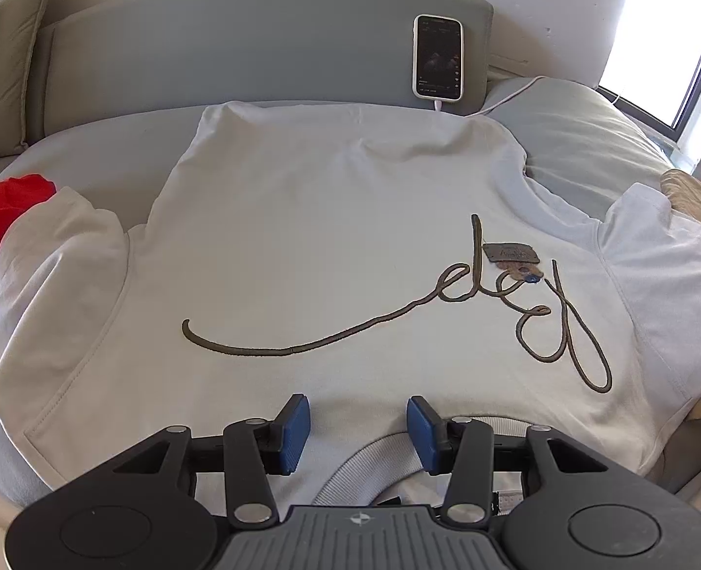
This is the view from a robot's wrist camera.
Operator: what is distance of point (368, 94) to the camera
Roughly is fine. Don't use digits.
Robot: Fifty-four centimetres.
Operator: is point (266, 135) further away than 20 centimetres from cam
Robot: Yep.
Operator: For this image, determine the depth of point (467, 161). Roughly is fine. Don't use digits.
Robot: Forty-two centimetres.
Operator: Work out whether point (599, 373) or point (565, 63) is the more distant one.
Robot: Point (565, 63).
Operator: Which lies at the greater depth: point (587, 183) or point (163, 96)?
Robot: Point (163, 96).
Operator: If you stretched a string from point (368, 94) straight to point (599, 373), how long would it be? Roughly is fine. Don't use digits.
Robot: Fifty-three centimetres.
